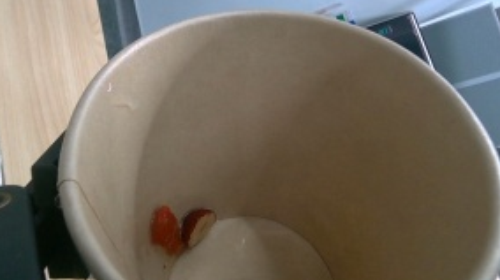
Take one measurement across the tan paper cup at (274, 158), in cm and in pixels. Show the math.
Physical size ≈ 7.9 cm
Opposite edges: (62, 157), (497, 160)
Size in pixels = √((497 - 62)² + (160 - 157)²) = 435 px
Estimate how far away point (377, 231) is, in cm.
9.6
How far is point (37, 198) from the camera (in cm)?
7.0
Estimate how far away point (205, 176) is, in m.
0.125
